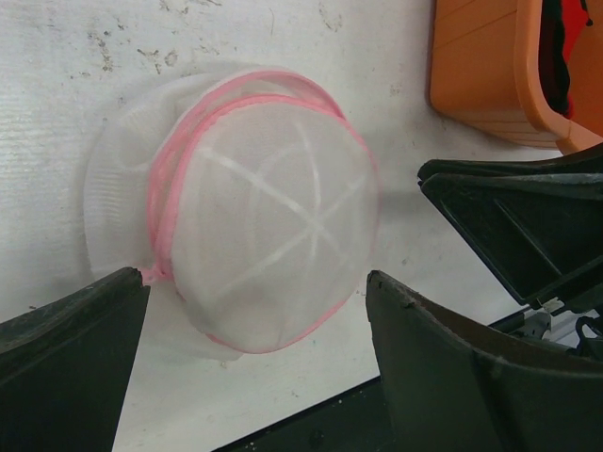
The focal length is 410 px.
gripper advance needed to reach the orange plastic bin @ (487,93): 0.204 m.
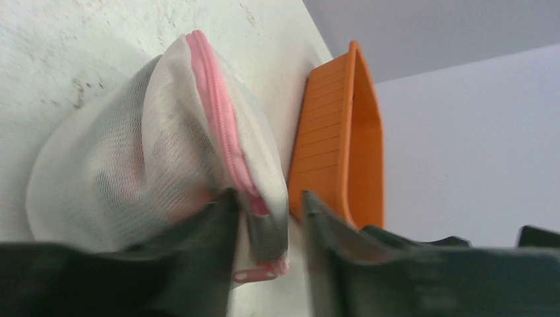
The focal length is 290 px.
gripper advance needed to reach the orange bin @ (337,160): 0.177 m.
